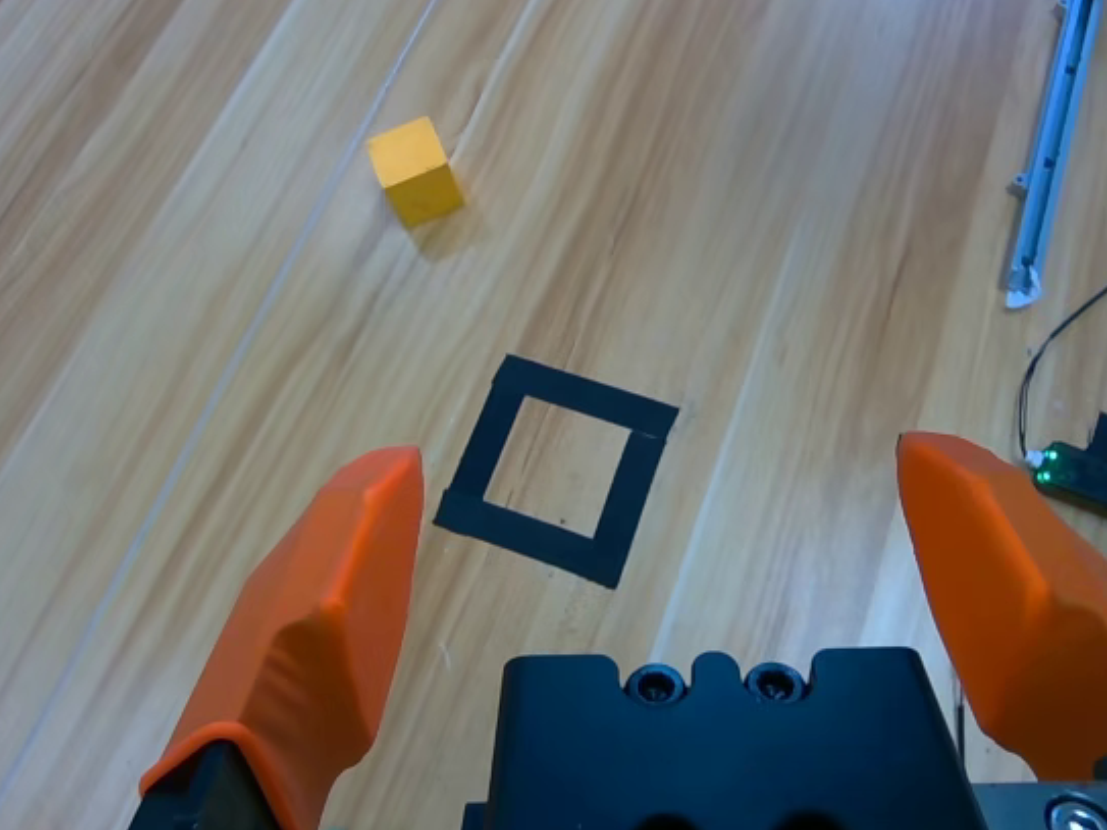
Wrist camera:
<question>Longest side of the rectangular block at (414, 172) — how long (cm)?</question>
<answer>5.4</answer>
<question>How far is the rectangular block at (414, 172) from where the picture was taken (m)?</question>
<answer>0.449</answer>
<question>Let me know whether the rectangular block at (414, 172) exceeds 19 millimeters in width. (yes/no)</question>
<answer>yes</answer>
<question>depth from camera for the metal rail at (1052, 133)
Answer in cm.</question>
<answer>45.0</answer>
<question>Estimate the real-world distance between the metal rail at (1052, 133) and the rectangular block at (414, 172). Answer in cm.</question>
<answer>36.1</answer>
